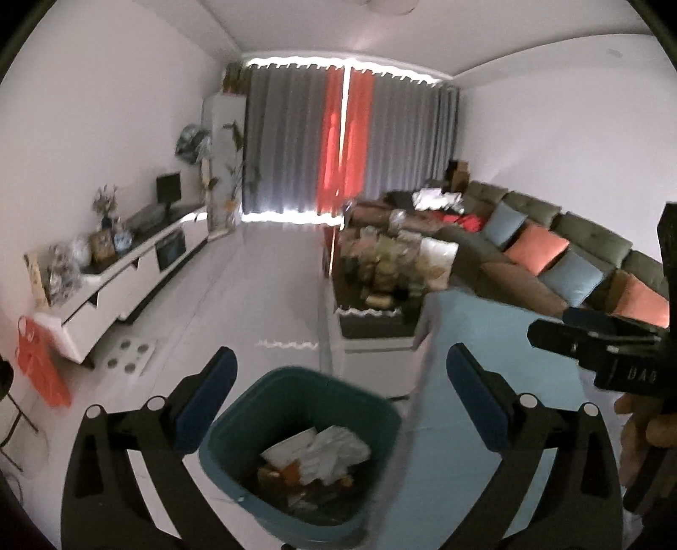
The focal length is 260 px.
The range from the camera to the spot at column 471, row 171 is 309 cm.
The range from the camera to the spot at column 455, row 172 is 312 cm.
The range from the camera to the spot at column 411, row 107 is 302 cm.
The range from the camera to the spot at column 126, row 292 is 113 cm.
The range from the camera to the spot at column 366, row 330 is 85 cm.
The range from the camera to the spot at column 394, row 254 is 114 cm.
